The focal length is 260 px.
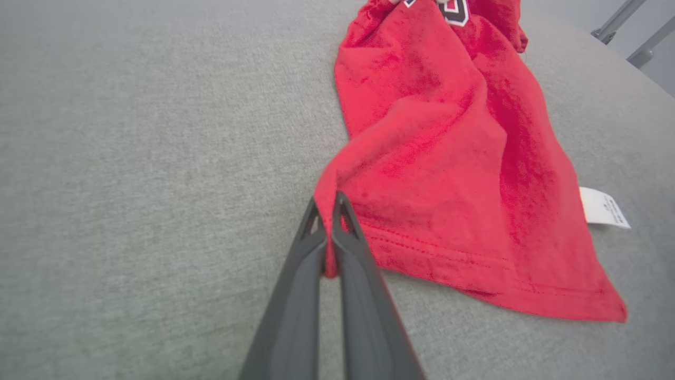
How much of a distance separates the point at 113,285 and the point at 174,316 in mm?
31

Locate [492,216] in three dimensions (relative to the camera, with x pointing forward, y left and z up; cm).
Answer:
(14.8, -9.1, -1.9)

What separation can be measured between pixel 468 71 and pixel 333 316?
0.177 meters

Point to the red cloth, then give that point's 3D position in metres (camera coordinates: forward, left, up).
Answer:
(453, 158), at (0.153, -0.070, 0.015)

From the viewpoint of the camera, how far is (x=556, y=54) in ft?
1.007

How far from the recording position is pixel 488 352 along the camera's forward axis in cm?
12.4

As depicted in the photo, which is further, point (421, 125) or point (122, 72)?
point (122, 72)

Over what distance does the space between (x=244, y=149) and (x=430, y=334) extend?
14.2cm

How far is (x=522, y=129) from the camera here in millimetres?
169

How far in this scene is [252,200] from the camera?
140 mm

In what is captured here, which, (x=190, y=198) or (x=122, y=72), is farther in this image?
(x=122, y=72)

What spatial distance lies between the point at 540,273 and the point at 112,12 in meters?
0.397

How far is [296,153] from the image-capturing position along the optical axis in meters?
0.160

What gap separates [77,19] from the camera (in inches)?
8.45

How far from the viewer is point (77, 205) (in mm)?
125

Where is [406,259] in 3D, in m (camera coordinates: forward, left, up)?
(0.134, -0.037, -0.040)

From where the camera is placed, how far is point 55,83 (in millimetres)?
166

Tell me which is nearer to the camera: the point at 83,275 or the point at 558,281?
the point at 83,275
